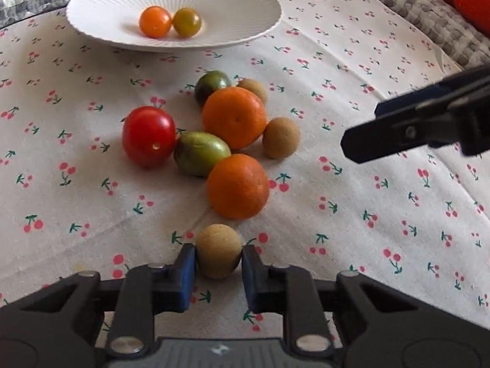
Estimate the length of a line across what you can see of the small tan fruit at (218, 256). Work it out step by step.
Actual size: about 2.9 cm
Endpoints: (218, 223), (218, 280)
Size in the image = 280 - 223 = 57 px
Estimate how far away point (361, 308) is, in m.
0.071
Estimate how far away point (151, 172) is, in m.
0.200
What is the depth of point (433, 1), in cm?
37.2
